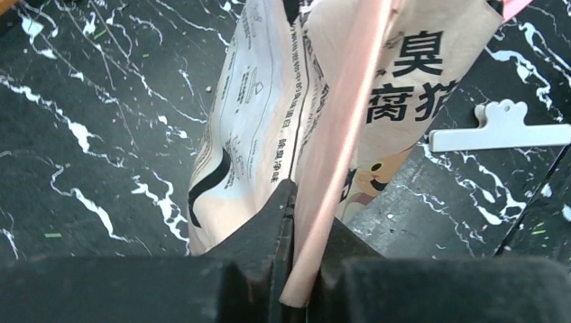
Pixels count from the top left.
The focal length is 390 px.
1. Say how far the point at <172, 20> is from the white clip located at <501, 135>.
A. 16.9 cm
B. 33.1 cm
B
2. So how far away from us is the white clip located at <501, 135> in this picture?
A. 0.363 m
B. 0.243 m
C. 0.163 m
A
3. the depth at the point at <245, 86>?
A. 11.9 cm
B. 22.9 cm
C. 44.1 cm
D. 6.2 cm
B
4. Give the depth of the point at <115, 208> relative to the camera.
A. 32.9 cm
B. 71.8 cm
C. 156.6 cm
A
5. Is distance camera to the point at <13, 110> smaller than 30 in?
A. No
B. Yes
B
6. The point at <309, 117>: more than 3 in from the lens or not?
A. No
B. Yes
B
